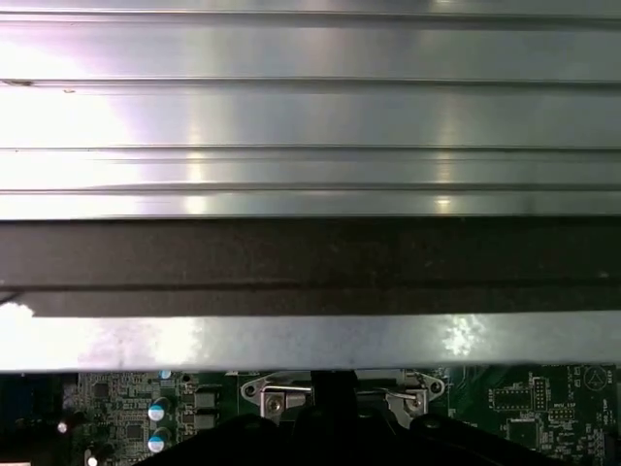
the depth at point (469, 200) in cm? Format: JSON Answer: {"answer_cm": 23.2}
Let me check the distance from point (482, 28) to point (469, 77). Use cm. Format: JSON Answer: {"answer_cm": 3.0}
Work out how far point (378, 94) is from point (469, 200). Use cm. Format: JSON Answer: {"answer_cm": 8.4}
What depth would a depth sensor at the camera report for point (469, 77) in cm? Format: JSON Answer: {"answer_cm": 22.6}
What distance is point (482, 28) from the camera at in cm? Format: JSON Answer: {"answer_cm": 22.5}
